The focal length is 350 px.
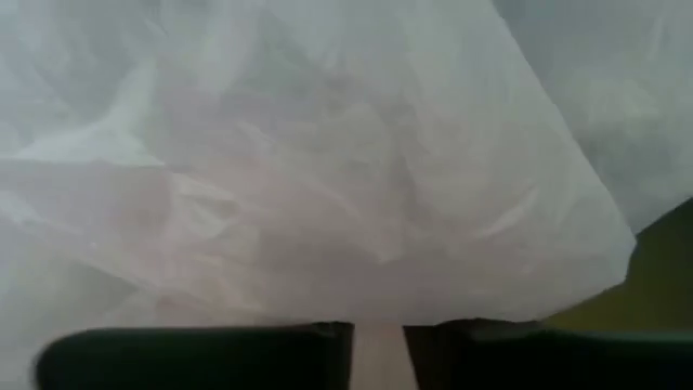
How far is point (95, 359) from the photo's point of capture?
34 millimetres

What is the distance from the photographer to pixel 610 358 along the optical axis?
3.6cm

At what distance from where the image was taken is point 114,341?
3.4cm

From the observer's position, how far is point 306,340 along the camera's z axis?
0.112 ft

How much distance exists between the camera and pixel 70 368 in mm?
35

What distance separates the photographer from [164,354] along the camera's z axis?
3.5 cm

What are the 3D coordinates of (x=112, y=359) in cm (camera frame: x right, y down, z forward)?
(-2.4, 1.6, 3.4)

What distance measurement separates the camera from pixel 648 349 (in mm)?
36

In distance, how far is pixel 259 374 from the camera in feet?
0.117

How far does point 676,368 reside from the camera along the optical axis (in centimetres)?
3.6

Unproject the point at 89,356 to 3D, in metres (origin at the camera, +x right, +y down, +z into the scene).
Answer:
(-0.026, 0.016, 0.034)

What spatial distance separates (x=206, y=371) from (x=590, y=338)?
3.9 centimetres

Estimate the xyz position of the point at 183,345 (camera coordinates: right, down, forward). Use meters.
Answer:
(-0.017, 0.015, 0.035)

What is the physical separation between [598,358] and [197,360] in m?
0.041
